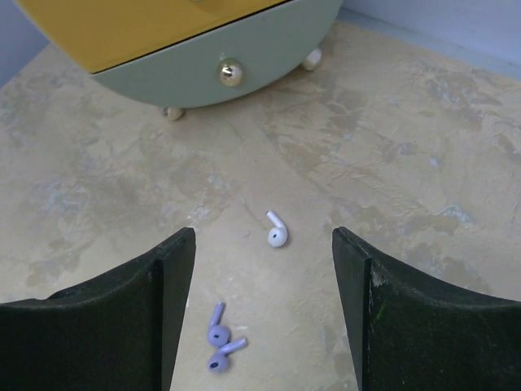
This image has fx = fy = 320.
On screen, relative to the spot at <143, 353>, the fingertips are higher.
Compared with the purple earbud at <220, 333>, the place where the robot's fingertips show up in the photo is higher.
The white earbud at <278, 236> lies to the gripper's right.
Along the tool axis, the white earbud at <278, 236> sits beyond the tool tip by 2.3 inches.
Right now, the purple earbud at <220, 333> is 5.1 inches from the gripper tips.
